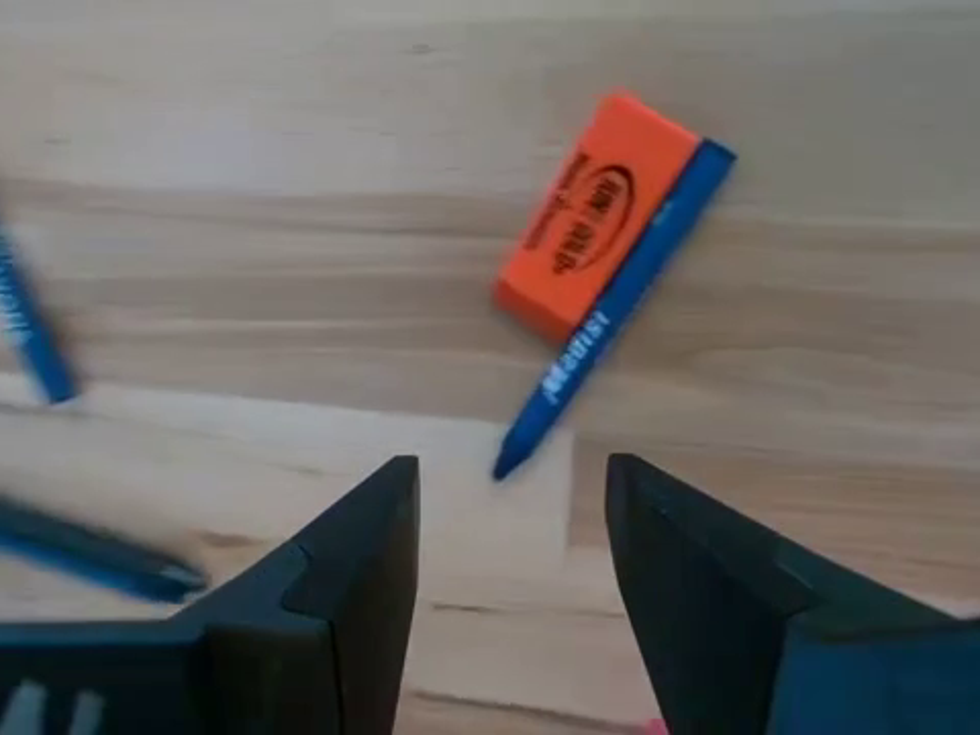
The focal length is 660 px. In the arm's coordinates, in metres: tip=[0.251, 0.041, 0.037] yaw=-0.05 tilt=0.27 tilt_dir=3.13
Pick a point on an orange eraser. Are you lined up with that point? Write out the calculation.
Orange eraser: at (595, 211)
Spot straight below the gripper: (557, 387)
Error right in the image ~ 0.006 m
Error up in the image ~ 0.038 m
Image right, in the arm's axes = (cos(yaw), sin(yaw)) = (cos(-0.05), sin(-0.05)) = (0.999, -0.050)
Image up, in the arm's axes = (-sin(yaw), cos(yaw)) = (0.050, 0.999)
Move = error right * image right + error up * image up = 0.006 * (0.999, -0.050) + 0.038 * (0.050, 0.999) = (0.008, 0.038) m
New position = tip + move = (0.251, 0.041) + (0.008, 0.038) = (0.259, 0.079) m
Length of the move = sqrt(0.008**2 + 0.038**2) = 0.039 m
Lined up (within 0.02 m)? 0.039 >= 0.02, so no
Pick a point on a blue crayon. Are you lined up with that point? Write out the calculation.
Blue crayon: at (613, 307)
Spot straight below the gripper: (557, 387)
Error right in the image ~ 0.011 m
Error up in the image ~ 0.019 m
Image right, in the arm's axes = (cos(yaw), sin(yaw)) = (cos(-0.05), sin(-0.05)) = (0.999, -0.050)
Image up, in the arm's axes = (-sin(yaw), cos(yaw)) = (0.050, 0.999)
Move = error right * image right + error up * image up = 0.011 * (0.999, -0.050) + 0.019 * (0.050, 0.999) = (0.012, 0.018) m
New position = tip + move = (0.251, 0.041) + (0.012, 0.018) = (0.263, 0.059) m
Length of the move = sqrt(0.012**2 + 0.018**2) = 0.022 m
Lined up (within 0.02 m)? 0.022 >= 0.02, so no
